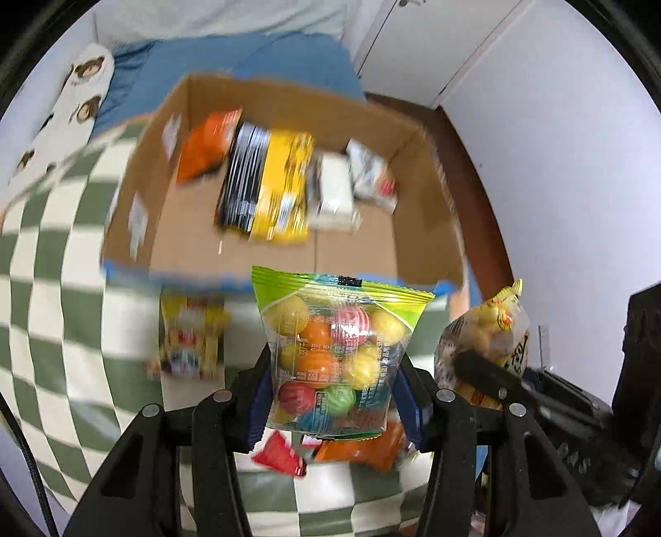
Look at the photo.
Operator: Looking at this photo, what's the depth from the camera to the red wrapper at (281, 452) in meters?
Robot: 0.246 m
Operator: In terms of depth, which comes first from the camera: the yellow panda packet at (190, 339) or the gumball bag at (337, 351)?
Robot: the gumball bag
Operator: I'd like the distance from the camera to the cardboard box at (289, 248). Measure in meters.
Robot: 0.294 m
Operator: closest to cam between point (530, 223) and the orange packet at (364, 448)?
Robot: the orange packet at (364, 448)
